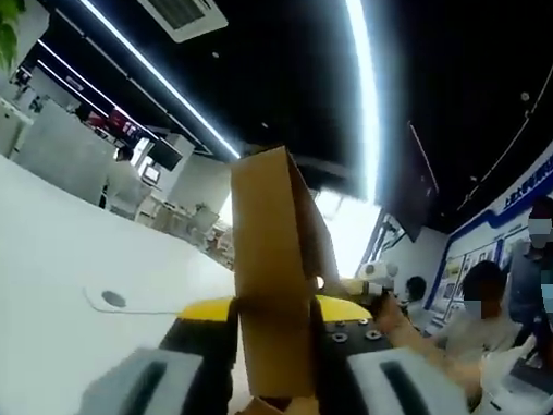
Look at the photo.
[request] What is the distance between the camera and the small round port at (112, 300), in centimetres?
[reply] I'd estimate 24.9cm.
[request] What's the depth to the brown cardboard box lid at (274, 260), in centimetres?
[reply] 11.7cm or so.
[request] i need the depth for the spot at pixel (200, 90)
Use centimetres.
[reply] The spot at pixel (200, 90) sits about 339.6cm away.
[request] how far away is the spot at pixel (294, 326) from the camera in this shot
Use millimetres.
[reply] Looks like 104mm.
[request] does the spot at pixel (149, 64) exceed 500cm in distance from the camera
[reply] No
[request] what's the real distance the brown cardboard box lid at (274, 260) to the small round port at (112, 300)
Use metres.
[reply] It comes to 0.291m.
